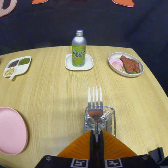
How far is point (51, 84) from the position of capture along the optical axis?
423 millimetres

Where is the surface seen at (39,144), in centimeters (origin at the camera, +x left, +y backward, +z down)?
(15.0, -25.2, 21.2)

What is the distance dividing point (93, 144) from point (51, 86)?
13.98 inches

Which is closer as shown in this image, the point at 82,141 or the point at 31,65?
the point at 82,141

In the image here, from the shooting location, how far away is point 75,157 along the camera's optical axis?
7.1 cm

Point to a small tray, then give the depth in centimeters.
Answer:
(88, 63), 51.8 centimeters

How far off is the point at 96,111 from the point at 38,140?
0.253m

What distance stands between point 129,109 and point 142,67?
11.68 inches

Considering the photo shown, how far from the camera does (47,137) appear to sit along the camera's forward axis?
0.271 meters

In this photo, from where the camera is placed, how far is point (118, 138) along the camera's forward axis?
27.0 centimetres

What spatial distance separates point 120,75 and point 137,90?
11.8 centimetres

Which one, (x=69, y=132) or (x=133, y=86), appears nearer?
(x=69, y=132)

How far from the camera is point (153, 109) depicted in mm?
341

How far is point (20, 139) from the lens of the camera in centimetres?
24.8

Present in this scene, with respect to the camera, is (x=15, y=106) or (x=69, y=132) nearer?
(x=69, y=132)

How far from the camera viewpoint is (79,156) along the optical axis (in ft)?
0.236

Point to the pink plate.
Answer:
(7, 130)

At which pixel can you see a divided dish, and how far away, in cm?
[17,65], 48.3 cm

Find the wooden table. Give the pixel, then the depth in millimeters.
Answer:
(50, 88), 409 millimeters

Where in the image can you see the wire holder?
[103,121]

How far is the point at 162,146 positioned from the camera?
222 millimetres

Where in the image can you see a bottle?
(79, 48)

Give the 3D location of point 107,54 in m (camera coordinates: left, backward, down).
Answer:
(-0.135, -0.598, -0.206)
